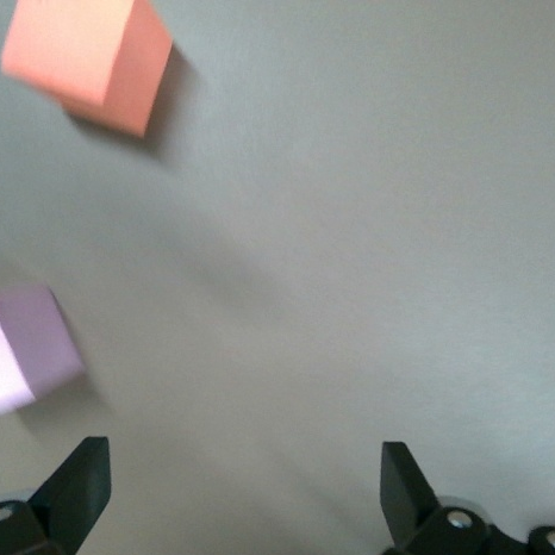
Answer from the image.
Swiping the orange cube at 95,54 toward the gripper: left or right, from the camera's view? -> right
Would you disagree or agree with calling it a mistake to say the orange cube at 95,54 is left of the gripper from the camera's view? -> disagree
